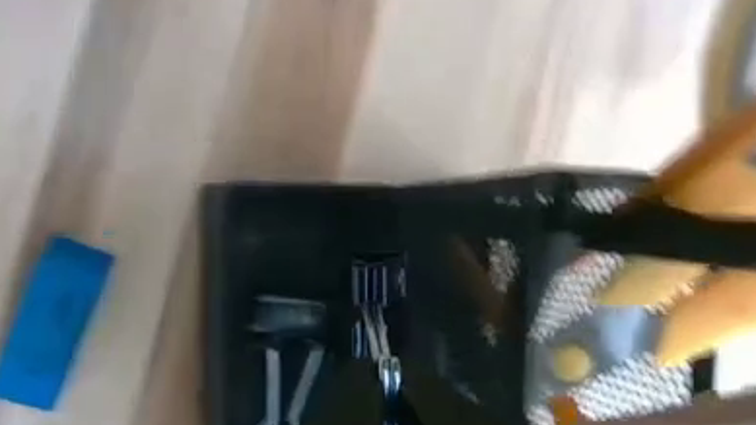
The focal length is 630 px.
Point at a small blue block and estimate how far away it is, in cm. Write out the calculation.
Position in the image: (72, 266)
Opposite edges: (18, 402), (81, 246)
Apparent size = √((81 - 18)² + (402 - 246)²) = 168 px
Real size ≈ 4.8 cm
Distance from the camera = focal length · real size / apparent size = 630 · 4.8 / 168 = 18.0 cm
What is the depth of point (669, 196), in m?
0.16
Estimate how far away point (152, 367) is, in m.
0.20
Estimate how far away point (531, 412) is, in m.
0.21
